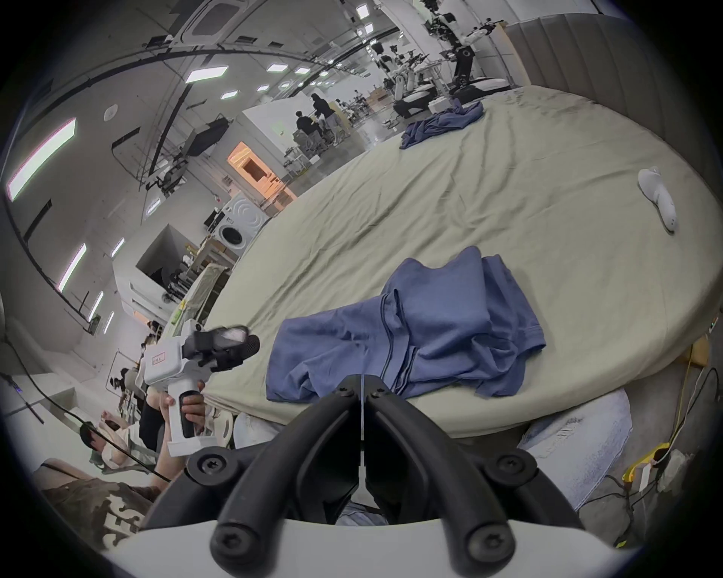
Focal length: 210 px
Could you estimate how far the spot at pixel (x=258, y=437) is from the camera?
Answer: 353mm
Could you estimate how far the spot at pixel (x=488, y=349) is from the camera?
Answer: 166mm
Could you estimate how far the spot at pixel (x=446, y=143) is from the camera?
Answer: 518mm
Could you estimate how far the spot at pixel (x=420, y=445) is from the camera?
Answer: 55mm
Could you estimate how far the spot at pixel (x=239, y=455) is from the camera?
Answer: 51mm
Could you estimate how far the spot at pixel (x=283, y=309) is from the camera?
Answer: 475mm
